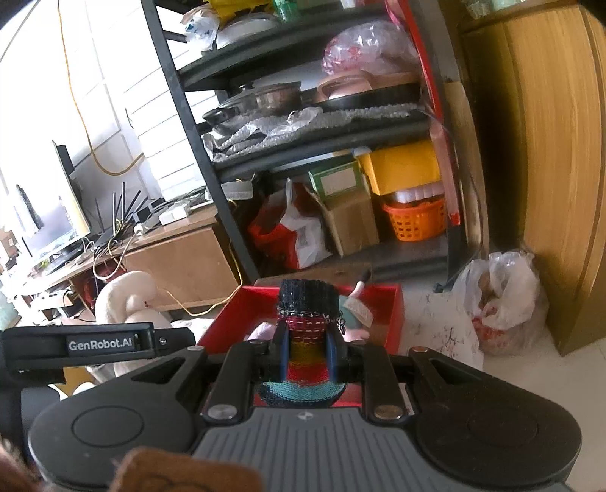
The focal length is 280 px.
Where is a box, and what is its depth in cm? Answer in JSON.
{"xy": [348, 214], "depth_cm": 76.2}
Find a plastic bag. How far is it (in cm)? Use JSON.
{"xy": [503, 298], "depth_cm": 47.6}
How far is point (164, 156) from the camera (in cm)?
94.0
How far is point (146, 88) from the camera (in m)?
0.782
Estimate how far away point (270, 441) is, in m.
0.047
